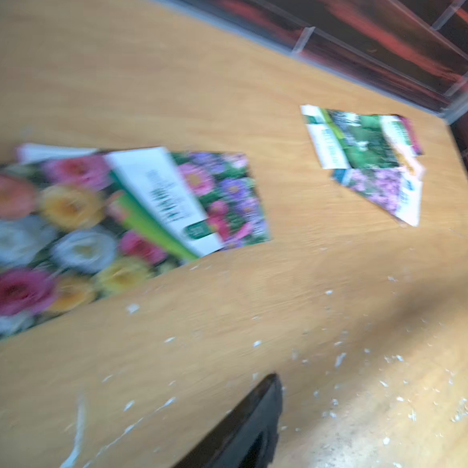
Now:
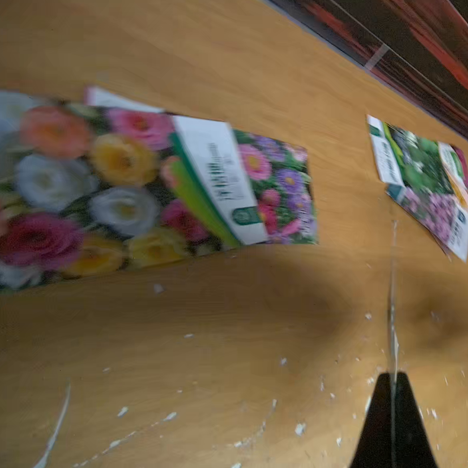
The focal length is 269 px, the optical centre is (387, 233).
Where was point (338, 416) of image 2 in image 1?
[312, 375]
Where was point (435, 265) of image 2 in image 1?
[389, 234]
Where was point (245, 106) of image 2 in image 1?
[176, 126]
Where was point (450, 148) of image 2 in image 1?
[394, 119]
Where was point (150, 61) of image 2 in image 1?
[70, 104]
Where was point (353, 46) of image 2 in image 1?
[276, 32]
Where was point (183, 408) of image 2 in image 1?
[178, 393]
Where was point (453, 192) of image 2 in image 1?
[399, 162]
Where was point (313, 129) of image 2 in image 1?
[250, 133]
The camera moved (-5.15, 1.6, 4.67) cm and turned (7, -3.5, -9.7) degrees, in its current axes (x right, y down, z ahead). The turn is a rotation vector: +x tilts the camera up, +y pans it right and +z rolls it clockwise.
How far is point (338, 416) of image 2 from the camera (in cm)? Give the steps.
Same point in image 1: (312, 375)
Lens distortion: small, but non-square pixels can throw off triangulation
Estimated depth ≈ 25.5 cm
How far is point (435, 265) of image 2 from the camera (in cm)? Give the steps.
Same point in image 1: (389, 234)
Lens distortion: small
Without the rotation = (389, 234) rotated by (-7, 3.5, 9.7) degrees = (402, 269)
Shift in x = 402 - 435 = -33 px
Pixels from centre = 402 - 387 = 15 px
Depth = (focal length · move right - pixels from centre · move ahead) / shift = (269 · (-5.15) - 15 · 4.67) / (-33) = (-1385.35 - 70.05) / (-33) = -1455.4 / (-33) = 44.1 cm
